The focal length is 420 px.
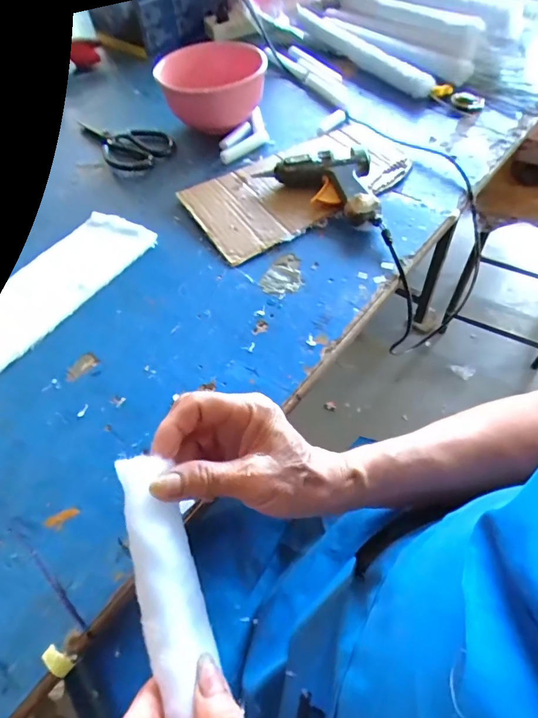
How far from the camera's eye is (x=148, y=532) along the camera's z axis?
0.221m

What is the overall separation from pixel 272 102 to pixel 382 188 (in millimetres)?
287

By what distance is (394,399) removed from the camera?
3.692ft

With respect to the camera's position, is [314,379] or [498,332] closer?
[314,379]

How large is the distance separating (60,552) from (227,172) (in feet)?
1.530

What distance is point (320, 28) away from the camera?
74.4cm

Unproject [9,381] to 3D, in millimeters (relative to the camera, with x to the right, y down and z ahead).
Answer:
(-234, 20, 377)

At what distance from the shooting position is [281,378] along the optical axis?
36.0cm

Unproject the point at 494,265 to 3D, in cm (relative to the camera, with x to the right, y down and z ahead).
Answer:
(65.9, -27.3, 121.9)

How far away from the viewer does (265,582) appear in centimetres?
39.2

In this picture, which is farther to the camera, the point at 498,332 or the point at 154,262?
the point at 498,332

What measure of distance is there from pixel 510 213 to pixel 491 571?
86.3cm

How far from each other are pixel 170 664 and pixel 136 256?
0.381 m

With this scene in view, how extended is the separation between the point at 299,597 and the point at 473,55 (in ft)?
2.436

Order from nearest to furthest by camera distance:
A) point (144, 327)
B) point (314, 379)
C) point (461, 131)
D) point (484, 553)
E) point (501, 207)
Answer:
point (484, 553)
point (314, 379)
point (144, 327)
point (461, 131)
point (501, 207)

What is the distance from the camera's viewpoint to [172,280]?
0.445m

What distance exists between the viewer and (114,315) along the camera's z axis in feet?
1.369

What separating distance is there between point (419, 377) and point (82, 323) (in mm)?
943

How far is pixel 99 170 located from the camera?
56.7 cm

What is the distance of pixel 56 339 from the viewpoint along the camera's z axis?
1.316 feet

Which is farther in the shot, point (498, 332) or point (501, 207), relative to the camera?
point (498, 332)

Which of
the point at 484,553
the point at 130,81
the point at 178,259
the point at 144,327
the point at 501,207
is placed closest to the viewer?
the point at 484,553

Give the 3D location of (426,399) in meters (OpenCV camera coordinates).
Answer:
(0.424, 0.110, 1.123)
